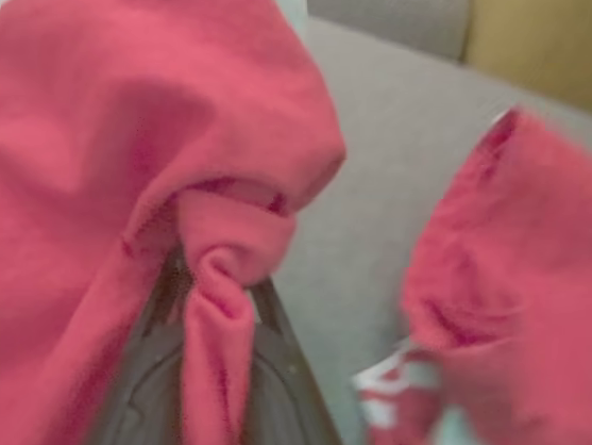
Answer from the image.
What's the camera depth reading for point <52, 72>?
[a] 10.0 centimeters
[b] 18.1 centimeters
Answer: [a] 10.0 centimeters
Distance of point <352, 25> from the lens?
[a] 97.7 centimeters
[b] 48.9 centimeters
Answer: [b] 48.9 centimeters
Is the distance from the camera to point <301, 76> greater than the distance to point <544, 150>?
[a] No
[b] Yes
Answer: [a] No
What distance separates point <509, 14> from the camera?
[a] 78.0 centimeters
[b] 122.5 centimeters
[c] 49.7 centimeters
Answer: [c] 49.7 centimeters
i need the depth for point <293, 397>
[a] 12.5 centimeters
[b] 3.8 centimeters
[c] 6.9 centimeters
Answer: [c] 6.9 centimeters
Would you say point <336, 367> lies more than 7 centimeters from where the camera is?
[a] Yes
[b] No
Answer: [a] Yes
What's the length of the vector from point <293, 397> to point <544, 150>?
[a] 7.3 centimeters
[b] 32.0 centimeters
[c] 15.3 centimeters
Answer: [c] 15.3 centimeters
